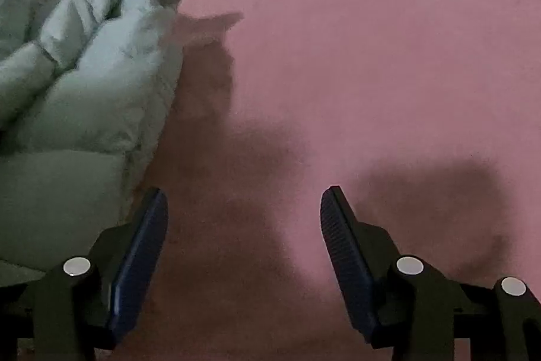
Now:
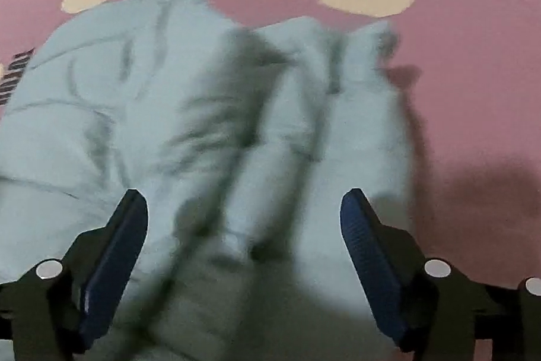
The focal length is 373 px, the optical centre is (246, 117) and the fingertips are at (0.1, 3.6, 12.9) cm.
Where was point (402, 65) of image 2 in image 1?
[225, 13]
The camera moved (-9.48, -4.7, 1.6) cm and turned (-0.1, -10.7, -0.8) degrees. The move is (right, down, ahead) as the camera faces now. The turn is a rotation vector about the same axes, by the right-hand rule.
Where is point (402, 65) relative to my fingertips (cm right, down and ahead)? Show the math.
Same point in image 1: (225, 13)
Lens distortion: too large to triangulate
Depth by eye ≈ 30.3 cm
Right of the camera ≈ 13.6 cm
Down from the camera ≈ -4.6 cm
Offset = (right, down, depth) − fingertips = (13.6, -4.6, 30.3) − (0.1, 3.6, 12.9) = (13.5, -8.2, 17.4) cm
Is that point where the fingertips would close? no
